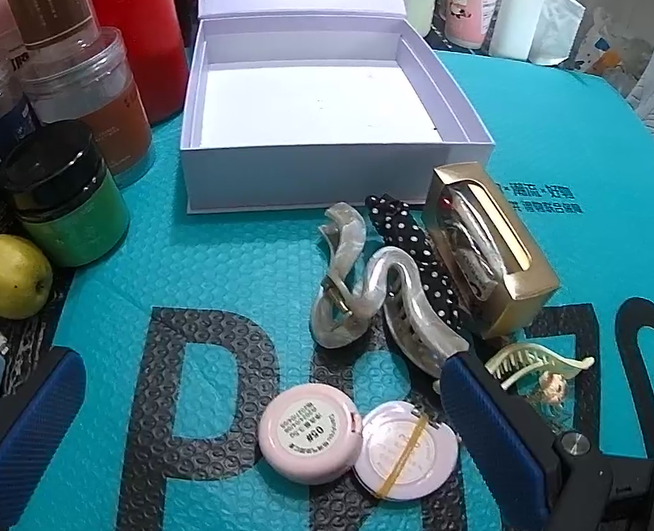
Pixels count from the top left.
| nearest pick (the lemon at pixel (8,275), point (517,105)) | The lemon at pixel (8,275) |
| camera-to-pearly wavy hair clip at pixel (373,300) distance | 23 centimetres |
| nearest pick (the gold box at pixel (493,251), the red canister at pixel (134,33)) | The gold box |
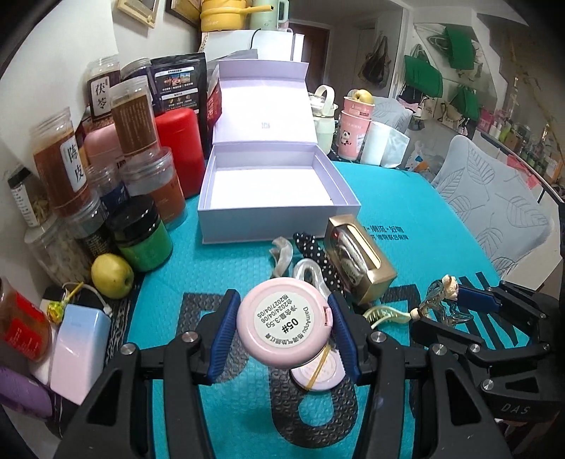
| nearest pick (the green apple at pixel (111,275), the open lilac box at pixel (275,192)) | The green apple |
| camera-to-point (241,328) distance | 10 centimetres |
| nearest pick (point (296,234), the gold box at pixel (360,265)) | The gold box at pixel (360,265) |
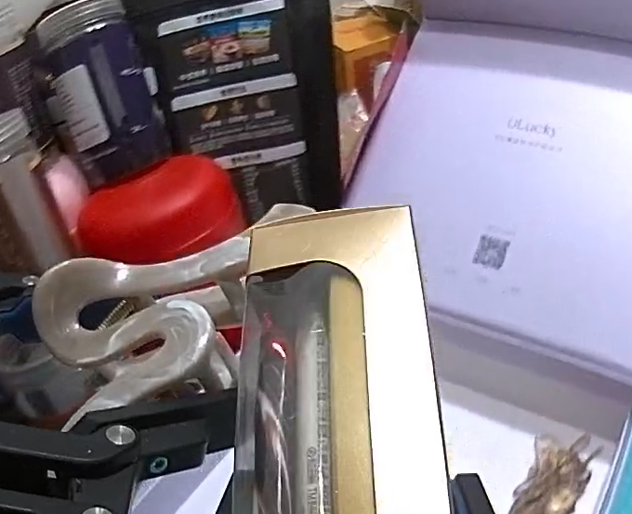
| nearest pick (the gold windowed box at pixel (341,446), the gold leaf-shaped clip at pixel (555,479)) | The gold windowed box |
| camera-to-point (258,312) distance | 11 centimetres |
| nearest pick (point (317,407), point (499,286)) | Point (317,407) |
